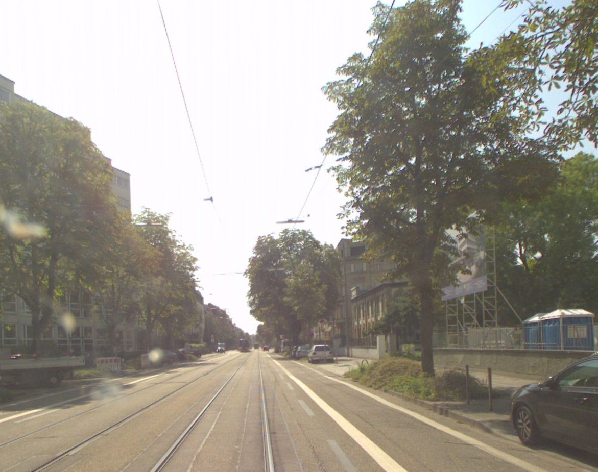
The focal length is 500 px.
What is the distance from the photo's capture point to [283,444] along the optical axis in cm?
727

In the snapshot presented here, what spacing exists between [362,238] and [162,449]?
10.6 meters

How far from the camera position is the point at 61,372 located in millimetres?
19678

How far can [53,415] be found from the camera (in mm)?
10818

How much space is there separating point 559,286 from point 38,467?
38.9 meters

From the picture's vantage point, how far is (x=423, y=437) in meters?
8.10

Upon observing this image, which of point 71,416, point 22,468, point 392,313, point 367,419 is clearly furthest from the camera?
point 392,313

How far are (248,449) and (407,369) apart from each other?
10959 mm

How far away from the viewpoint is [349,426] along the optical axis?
8956 mm

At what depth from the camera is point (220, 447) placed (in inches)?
276

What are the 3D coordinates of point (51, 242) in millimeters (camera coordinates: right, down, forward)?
(-10730, 179, 20693)

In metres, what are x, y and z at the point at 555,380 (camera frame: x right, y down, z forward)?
(3.58, 2.04, 7.20)

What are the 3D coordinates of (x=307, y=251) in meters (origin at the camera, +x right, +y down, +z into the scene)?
(0.79, 2.12, 64.35)

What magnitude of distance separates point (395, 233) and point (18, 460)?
12.3 meters

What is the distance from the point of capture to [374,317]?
209 ft

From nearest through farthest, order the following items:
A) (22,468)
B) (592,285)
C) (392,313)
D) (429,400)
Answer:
1. (22,468)
2. (429,400)
3. (592,285)
4. (392,313)

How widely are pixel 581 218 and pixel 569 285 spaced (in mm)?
4308

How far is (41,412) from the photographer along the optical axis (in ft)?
37.9

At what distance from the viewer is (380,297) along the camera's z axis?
61593 mm

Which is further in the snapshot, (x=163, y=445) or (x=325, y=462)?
(x=163, y=445)

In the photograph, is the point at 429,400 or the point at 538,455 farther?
the point at 429,400

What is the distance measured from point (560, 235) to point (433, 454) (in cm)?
3038

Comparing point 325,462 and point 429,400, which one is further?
point 429,400
